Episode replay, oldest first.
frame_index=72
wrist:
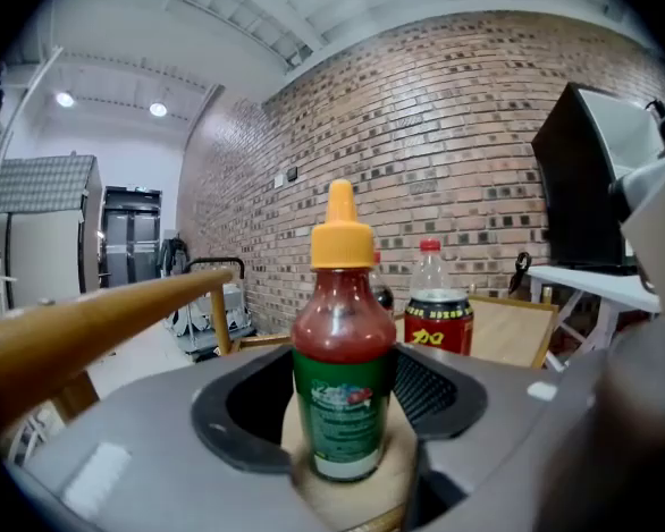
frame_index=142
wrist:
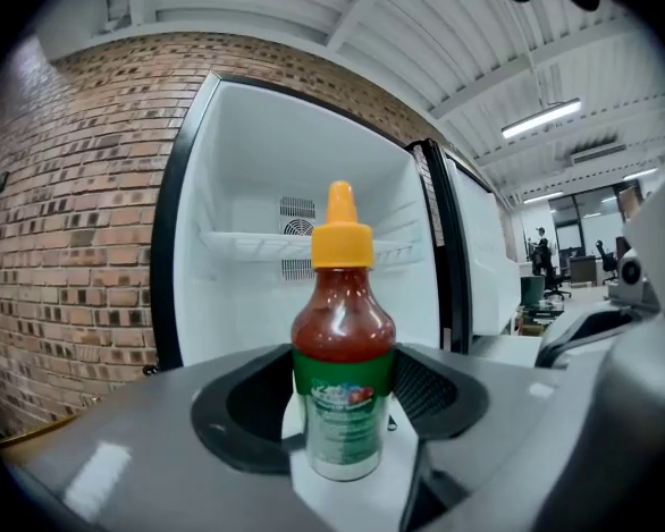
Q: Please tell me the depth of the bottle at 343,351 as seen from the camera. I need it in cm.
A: The depth is 7.9 cm.
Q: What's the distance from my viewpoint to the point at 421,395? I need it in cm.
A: That's 7.3 cm.
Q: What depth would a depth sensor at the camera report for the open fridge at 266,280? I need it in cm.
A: The camera is 34.2 cm from the open fridge at 266,280.
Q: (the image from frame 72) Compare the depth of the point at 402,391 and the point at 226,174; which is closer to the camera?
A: Should be the point at 402,391.
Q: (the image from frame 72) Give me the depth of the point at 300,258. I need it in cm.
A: Looks like 113.2 cm.
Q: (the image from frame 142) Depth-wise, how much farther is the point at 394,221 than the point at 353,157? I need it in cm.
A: 5.9 cm farther.
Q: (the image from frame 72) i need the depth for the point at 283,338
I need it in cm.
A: Roughly 30.4 cm.
